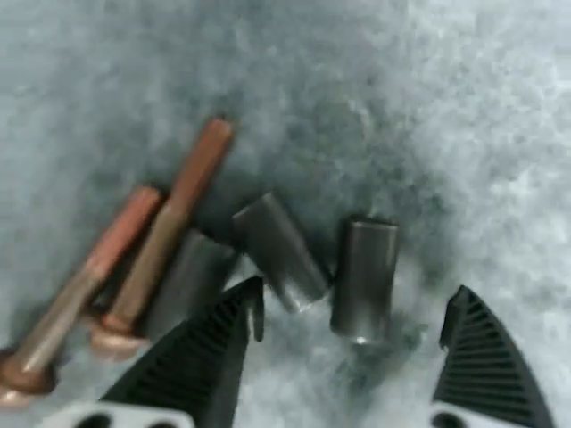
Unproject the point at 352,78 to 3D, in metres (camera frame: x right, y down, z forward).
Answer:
(0.018, -0.042, 0.125)

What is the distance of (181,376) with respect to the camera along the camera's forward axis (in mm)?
85

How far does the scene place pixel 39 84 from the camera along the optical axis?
11.8 cm

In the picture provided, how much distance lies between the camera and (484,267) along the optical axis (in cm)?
13.2

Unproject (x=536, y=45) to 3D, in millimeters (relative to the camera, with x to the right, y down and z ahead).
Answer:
(77, -54, 128)

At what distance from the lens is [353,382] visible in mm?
132

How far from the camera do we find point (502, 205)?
0.430 feet

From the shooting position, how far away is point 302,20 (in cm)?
12.2

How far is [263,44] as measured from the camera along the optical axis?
12.2 cm

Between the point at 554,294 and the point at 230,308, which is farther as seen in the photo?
the point at 554,294

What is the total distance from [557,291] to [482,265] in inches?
1.10

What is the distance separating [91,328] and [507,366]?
4.22 inches

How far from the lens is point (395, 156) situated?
127 millimetres

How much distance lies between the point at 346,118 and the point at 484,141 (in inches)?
1.77

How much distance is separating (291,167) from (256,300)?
4.2 cm

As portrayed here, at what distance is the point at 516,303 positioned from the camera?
134 mm

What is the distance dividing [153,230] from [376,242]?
6.6cm

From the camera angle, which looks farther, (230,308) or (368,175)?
(368,175)

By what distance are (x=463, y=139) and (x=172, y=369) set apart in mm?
107

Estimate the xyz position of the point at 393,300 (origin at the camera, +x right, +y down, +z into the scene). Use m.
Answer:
(0.032, 0.028, 0.131)
